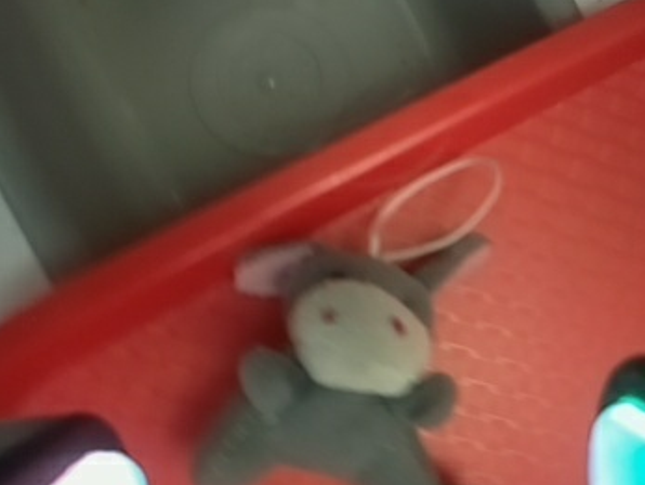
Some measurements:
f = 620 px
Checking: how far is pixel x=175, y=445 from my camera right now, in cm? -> 18.2 centimeters
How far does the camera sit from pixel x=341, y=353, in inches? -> 6.6 inches
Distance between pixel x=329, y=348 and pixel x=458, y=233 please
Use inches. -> 2.2 inches
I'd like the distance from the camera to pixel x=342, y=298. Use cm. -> 16.9 centimeters
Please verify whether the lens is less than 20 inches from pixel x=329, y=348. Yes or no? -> Yes
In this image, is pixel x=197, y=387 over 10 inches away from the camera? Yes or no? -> No
